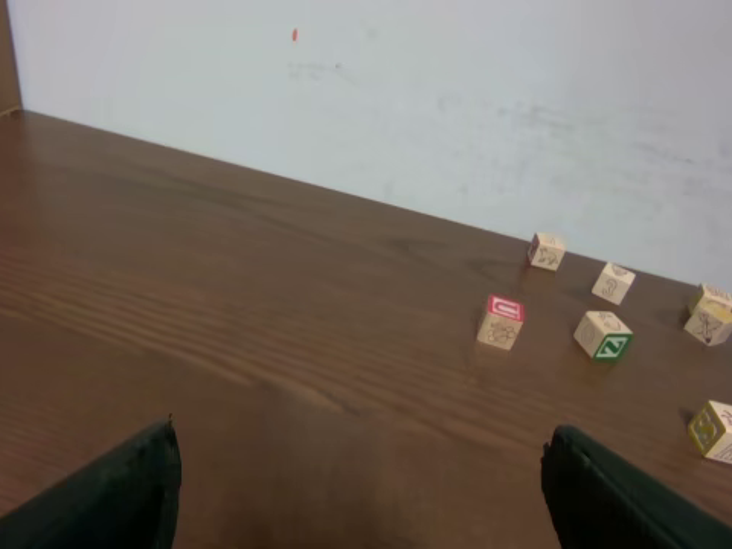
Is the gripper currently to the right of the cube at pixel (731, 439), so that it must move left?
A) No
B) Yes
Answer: A
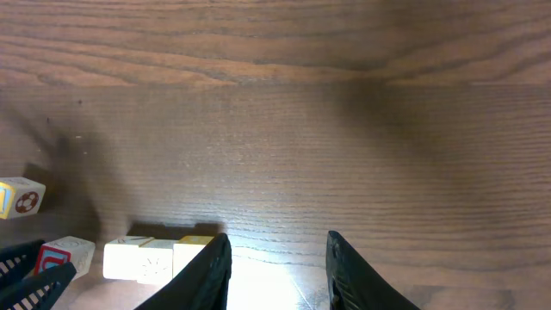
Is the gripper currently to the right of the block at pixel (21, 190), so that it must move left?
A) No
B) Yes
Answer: B
